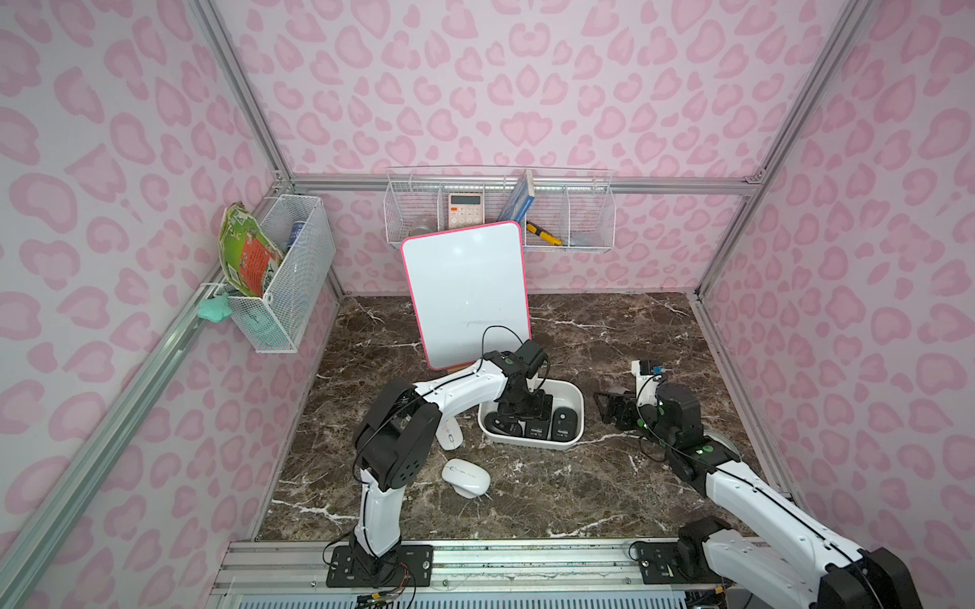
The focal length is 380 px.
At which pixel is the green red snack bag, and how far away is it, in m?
(249, 256), 0.756 m
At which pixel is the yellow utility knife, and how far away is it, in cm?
(546, 236), 100.1 cm
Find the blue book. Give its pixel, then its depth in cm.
(519, 201), 89.2 cm
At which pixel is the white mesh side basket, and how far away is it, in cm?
(278, 322), 74.7 cm
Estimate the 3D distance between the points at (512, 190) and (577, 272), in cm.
37.4
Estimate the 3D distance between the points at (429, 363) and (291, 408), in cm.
39.6
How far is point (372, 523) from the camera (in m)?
0.588
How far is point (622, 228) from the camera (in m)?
1.095
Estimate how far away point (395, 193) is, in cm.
97.0
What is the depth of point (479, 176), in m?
0.972
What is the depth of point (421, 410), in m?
0.518
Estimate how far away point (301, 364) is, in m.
1.072
